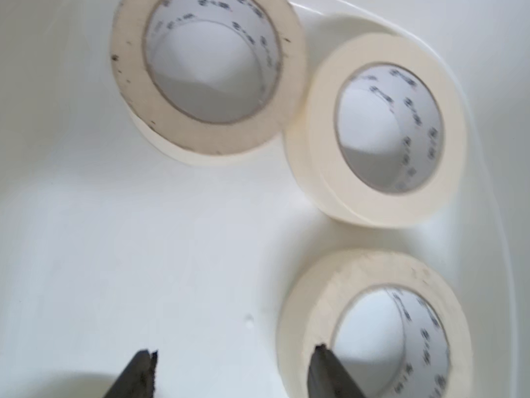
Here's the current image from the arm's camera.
Q1. Which direction, right or left, gets the art tape roll at (380, 174) over to the white smooth plastic tub at (20, 248)?
Options: right | left
A1. left

Q2. In the camera image, which side of the hand is the top cream-beige masking tape roll at (207, 37) on: right or left?
Options: left | right
A2. left

Q3. Should the gripper move down or up in the image if it needs to back off from the top cream-beige masking tape roll at (207, 37)?
Options: down | up
A3. down

Q4. Would advancing the gripper 6cm along its pointing direction leave the fingertips short of the point level with the white smooth plastic tub at (20, 248)?
Options: Yes | No
A4. Yes

Q5. To get the white smooth plastic tub at (20, 248) to the top cream-beige masking tape roll at (207, 37), which way does it have to go in the frame: down or up?
Options: up | down
A5. up

